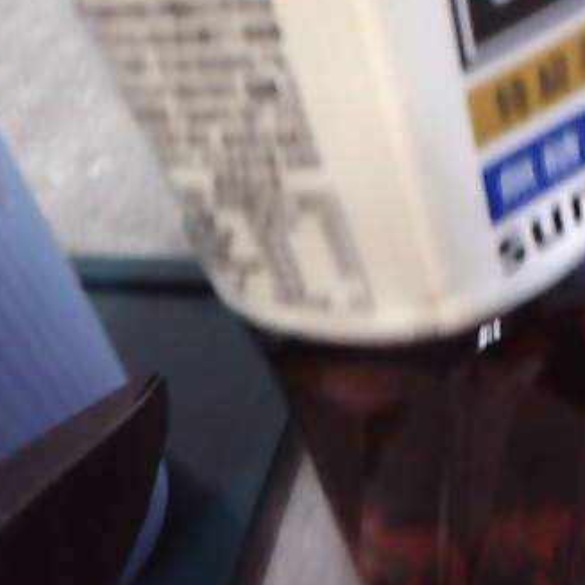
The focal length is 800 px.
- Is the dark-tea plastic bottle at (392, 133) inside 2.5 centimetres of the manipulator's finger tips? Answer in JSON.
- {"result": false}
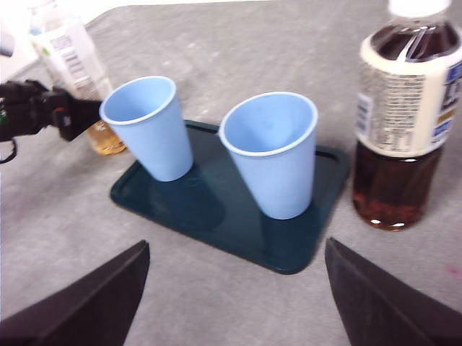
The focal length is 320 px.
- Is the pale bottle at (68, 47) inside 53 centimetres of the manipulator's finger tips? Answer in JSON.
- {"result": true}
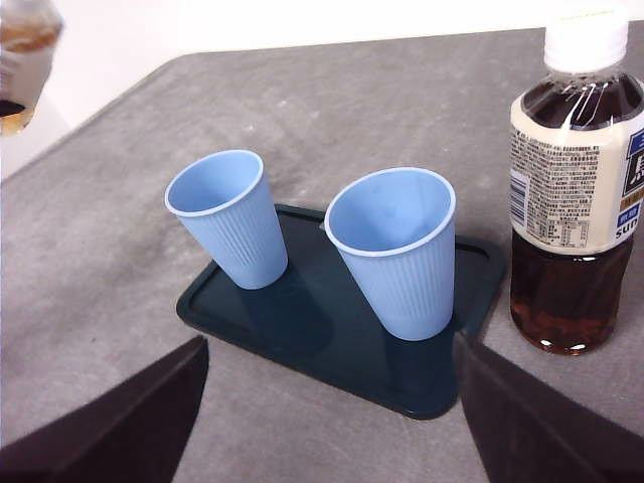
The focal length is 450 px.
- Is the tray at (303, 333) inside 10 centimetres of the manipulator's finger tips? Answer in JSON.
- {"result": false}
